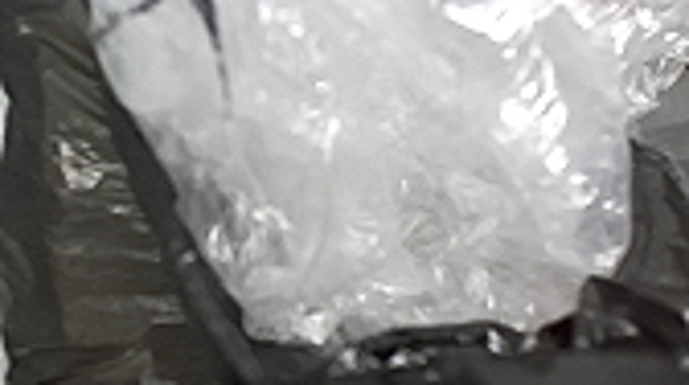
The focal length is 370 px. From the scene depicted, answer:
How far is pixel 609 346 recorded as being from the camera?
0.329 feet

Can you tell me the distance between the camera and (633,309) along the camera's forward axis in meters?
0.106

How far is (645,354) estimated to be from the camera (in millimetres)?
85

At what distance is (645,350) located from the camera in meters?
0.091

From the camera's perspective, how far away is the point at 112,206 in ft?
0.575

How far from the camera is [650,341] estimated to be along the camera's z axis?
0.316ft
